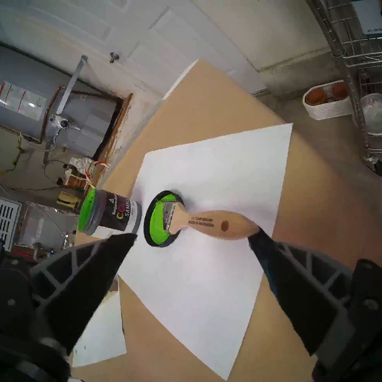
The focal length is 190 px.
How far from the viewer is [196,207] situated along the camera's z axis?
20.5 cm

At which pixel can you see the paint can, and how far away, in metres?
(110, 215), 0.262 metres

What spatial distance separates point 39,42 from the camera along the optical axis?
1.070 m

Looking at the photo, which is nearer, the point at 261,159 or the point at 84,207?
the point at 261,159

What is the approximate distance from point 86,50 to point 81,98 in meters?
0.393

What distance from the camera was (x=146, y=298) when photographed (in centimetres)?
21.8

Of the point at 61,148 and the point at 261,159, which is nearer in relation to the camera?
the point at 261,159

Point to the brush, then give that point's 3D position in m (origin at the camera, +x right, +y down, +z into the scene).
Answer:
(201, 222), at (0.008, 0.025, 0.147)

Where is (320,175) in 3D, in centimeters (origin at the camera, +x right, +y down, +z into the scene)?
(9.2, -1.1, 12.3)

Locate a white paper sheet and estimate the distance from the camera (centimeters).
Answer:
(212, 288), 15.7 centimeters

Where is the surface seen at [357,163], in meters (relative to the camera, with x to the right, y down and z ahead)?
(0.706, -0.112, 0.691)

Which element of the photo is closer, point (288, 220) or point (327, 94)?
point (288, 220)

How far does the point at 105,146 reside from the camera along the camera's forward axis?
5.251 feet

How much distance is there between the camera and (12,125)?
1.257 metres

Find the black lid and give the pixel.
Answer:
(158,227)

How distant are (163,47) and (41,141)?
1.286m

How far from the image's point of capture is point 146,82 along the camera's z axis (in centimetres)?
145.6

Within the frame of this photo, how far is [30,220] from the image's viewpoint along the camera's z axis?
129.0 cm

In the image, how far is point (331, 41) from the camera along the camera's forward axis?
273 mm

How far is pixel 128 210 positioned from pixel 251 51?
3.516ft

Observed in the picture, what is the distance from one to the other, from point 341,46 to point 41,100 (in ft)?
5.845
